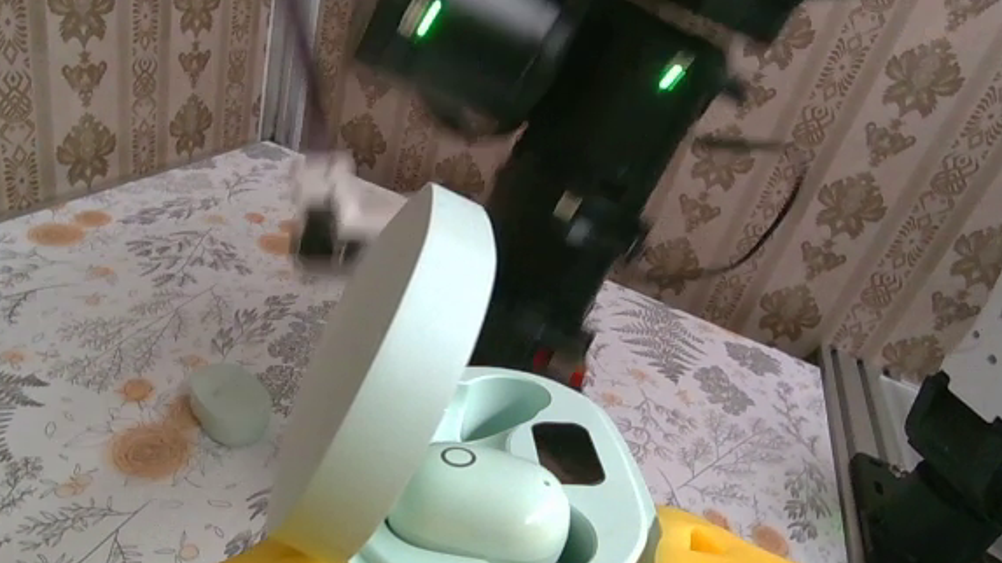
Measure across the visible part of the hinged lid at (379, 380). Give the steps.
True size ≈ 4.2 cm
Endpoints: (302, 551), (463, 198)
Size in the image = √((463 - 302)² + (551 - 198)²) = 388 px
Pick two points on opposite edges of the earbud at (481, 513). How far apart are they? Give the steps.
True size ≈ 1.2 cm
Endpoints: (470, 556), (499, 451)
Size in the image = √((499 - 470)² + (556 - 451)²) = 109 px
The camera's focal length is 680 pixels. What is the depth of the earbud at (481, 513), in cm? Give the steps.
Distance = focal length × true size / size in the image = 680 × 1.2 / 109 = 7.5 cm
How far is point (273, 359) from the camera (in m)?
0.50
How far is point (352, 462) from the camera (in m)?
0.06
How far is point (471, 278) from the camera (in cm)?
6.7
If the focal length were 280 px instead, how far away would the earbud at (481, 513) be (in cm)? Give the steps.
Distance = focal length × true size / size in the image = 280 × 1.2 / 109 = 3.1 cm
